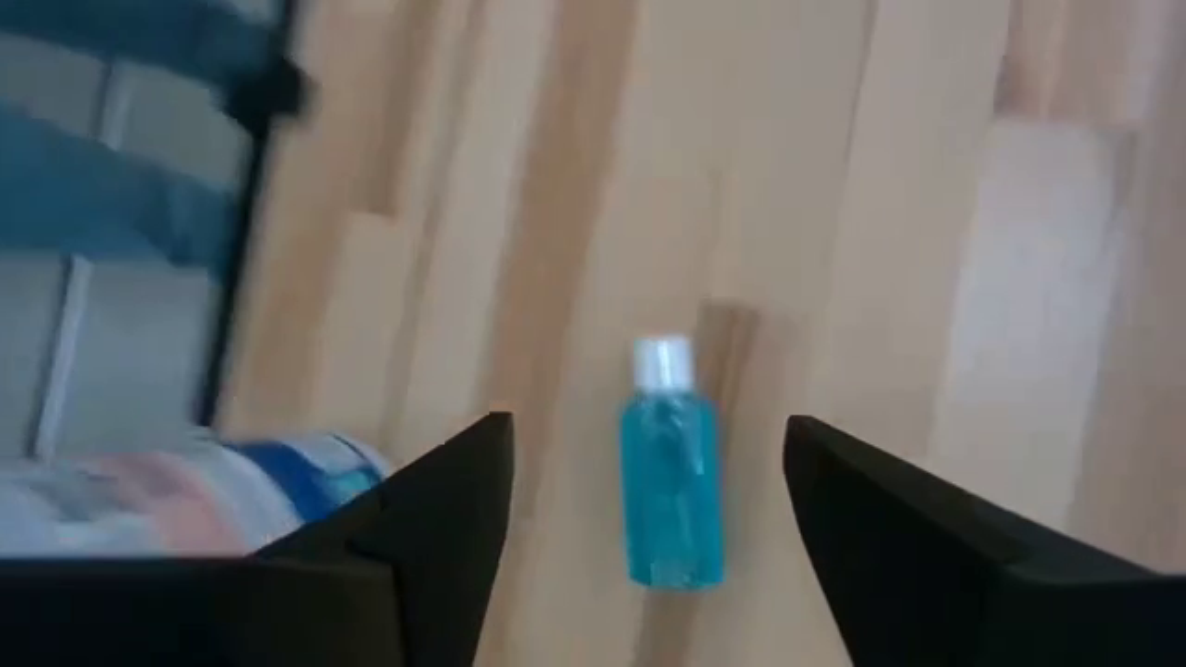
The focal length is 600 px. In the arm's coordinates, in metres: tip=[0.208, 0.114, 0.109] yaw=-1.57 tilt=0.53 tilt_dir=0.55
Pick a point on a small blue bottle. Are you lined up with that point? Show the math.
Small blue bottle: pixel (669, 486)
Spot straight below the gripper: (717, 414)
Error right in the picture ≈ -0.016 m
Error up in the picture ≈ -0.025 m
Picture right, in the arm's axes = (cos(yaw), sin(yaw)) = (cos(-1.57), sin(-1.57)) = (0.001, -1.000)
Picture up, in the arm's axes = (-sin(yaw), cos(yaw)) = (1.000, 0.001)
Move = error right × picture right + error up × picture up = -0.016 × (0.001, -1.000) + (-0.025) × (1.000, 0.001) = (-0.025, 0.016) m
New position = tip + move = (0.208, 0.114) + (-0.025, 0.016) = (0.183, 0.130) m
Length of the move = √((-0.025)² + 0.016²) = 0.030 m
Lined up (within 0.02 m)? 0.030 ≥ 0.02, so no
